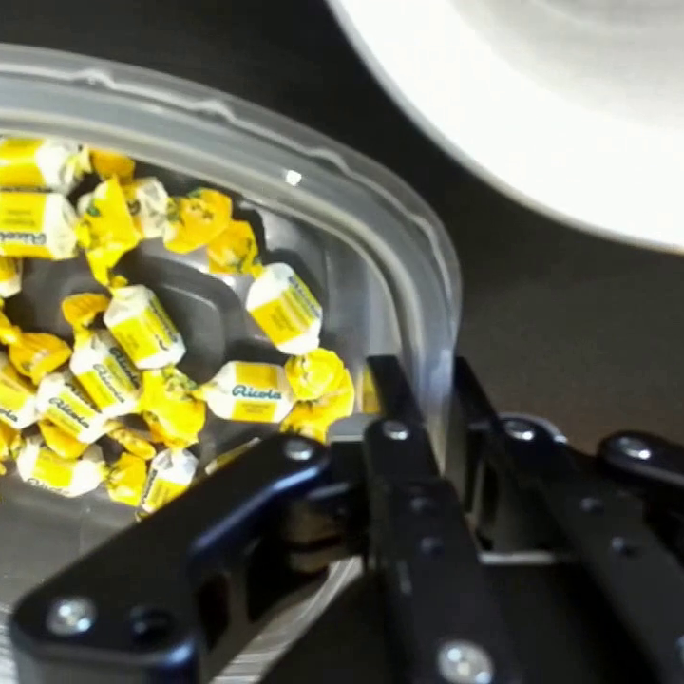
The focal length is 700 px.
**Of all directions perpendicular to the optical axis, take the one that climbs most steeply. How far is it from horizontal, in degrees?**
26

